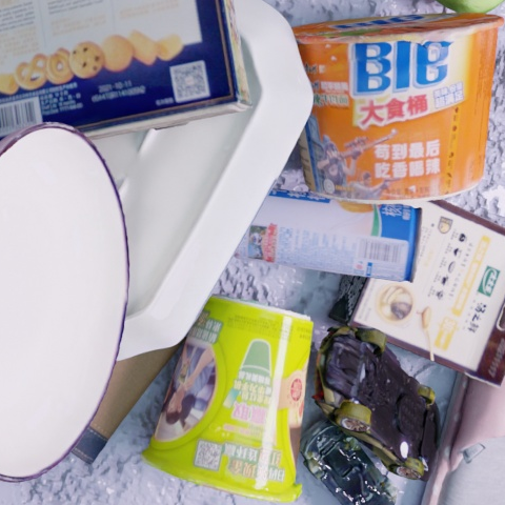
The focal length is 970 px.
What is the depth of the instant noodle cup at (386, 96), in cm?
66.1
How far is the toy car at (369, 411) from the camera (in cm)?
69.7
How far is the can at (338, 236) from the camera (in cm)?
67.4
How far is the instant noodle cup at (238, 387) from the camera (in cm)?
66.8
